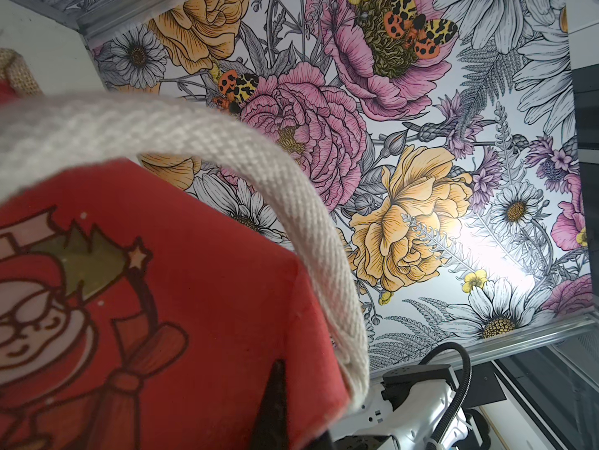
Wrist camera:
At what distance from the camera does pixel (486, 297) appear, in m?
About 0.790 m.
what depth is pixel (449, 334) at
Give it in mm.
About 822 mm.
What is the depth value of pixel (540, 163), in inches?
About 27.3 in.
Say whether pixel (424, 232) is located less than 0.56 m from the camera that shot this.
No.
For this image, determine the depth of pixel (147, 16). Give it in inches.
About 22.9 in.
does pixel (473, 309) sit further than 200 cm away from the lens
No.
